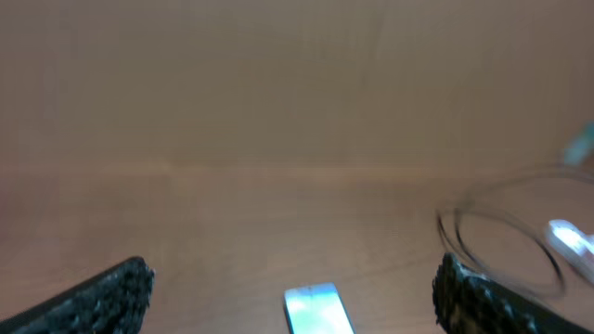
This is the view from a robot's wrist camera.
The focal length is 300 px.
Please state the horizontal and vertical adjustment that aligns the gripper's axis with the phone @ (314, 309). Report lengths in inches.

Move 0.8in right and 10.2in down.

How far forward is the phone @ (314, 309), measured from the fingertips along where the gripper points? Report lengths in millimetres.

193mm from the fingertips.

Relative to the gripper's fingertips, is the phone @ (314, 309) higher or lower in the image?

In the image, the phone @ (314, 309) appears lower than the gripper's fingertips.

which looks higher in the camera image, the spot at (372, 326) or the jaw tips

The jaw tips are higher in the camera image.

